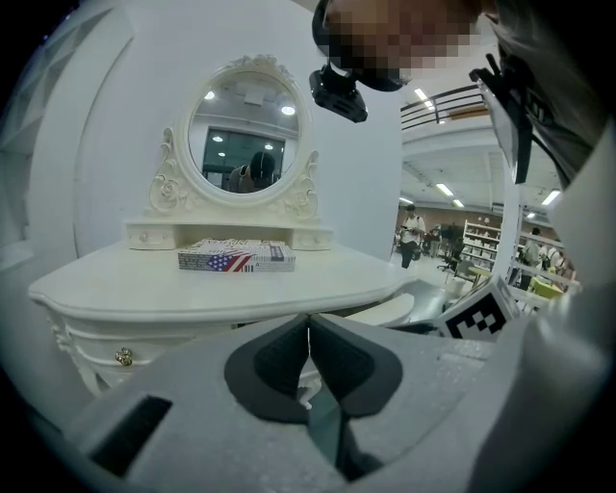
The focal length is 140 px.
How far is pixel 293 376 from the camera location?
7.9 centimetres

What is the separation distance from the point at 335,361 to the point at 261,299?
157 millimetres

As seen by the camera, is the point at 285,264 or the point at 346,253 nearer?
the point at 285,264

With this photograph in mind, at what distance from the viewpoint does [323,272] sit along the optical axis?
0.345 m

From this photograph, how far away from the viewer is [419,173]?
339.3 centimetres

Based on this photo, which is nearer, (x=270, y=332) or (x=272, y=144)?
(x=270, y=332)

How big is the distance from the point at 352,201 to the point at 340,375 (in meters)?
0.778

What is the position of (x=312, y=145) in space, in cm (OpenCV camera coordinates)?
(1.7, -43.0, 56.6)

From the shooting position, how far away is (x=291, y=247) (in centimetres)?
51.9

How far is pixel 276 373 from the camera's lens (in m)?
0.065

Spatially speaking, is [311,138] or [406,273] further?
[311,138]

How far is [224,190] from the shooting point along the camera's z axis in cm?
48.3

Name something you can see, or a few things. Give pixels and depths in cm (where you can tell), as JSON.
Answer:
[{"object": "open drawer", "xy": [385, 309], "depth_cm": 24.1}, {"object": "oval mirror", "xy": [244, 144]}, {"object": "dressing table", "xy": [222, 288], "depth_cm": 21.6}, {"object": "box", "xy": [237, 255], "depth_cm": 28.0}]

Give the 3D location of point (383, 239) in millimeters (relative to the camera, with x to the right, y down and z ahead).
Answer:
(523, -31, 945)

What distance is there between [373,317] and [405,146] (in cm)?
401.3

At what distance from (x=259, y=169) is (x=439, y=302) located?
9.266ft

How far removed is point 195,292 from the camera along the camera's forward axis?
189mm

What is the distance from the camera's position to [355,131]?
673 millimetres
